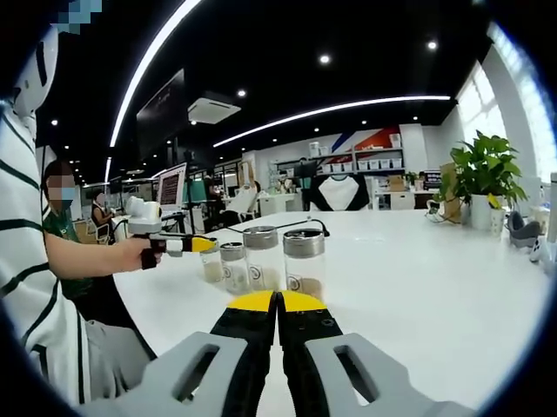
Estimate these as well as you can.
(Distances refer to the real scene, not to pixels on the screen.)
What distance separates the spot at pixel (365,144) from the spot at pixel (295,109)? 2.25 meters.
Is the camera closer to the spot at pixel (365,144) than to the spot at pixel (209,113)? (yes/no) No.
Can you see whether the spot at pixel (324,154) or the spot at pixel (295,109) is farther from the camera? The spot at pixel (324,154).
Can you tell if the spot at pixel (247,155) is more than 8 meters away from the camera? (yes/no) No.
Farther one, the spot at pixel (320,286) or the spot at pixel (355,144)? The spot at pixel (355,144).
